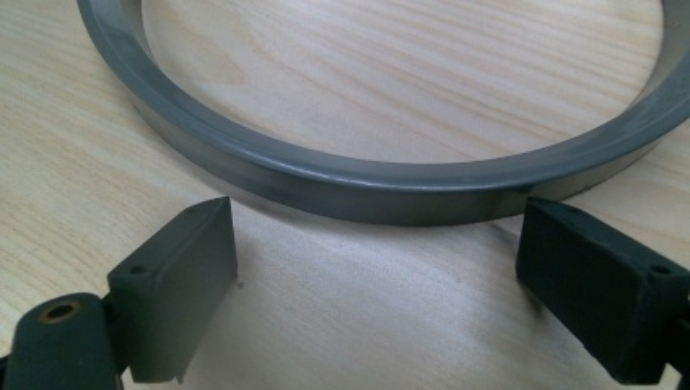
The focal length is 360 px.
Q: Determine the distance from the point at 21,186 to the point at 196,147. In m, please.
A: About 0.062m.
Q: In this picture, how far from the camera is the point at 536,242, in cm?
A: About 8.0cm.
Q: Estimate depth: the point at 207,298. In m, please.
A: About 0.077m.
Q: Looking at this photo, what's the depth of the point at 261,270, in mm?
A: About 103mm.
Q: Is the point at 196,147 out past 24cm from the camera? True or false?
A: False.
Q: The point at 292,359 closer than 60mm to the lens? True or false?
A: False.
